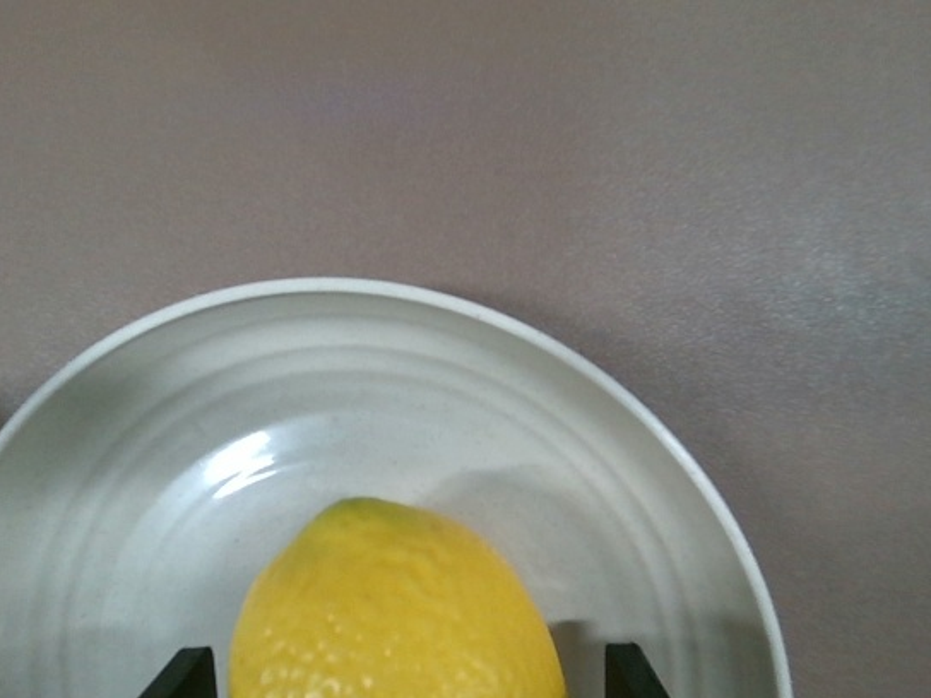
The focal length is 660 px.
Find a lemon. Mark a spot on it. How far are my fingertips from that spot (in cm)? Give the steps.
Where the fingertips would meet: pixel (412, 654), depth ~ 16.4 cm
Lemon: pixel (396, 685), depth ~ 10.3 cm
Forward = object depth - fingertip depth = 10.3 - 16.4 = -6.1 cm
Right of the fingertips ~ 0.1 cm
Down from the fingertips ~ -1.7 cm
Distance = sqrt(forward**2 + right**2 + down**2) = sqrt((-6.1)**2 + 0.1**2 + (-1.7)**2) = 6.3 cm
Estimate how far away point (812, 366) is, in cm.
15.0
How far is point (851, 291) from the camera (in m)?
0.15
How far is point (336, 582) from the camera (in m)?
0.11
